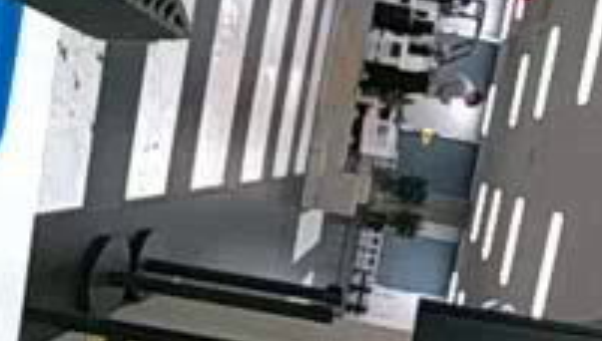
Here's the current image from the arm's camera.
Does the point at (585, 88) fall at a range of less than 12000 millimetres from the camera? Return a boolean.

true

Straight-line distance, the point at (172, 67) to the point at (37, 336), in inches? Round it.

48 inches or so.

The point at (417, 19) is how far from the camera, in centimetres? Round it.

The point at (417, 19) sits about 964 centimetres away.

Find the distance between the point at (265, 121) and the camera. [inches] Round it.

Roughly 180 inches from the viewpoint.

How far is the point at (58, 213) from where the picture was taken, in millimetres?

Maybe 2226 millimetres.

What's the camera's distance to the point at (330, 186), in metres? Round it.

Looks like 7.04 metres.

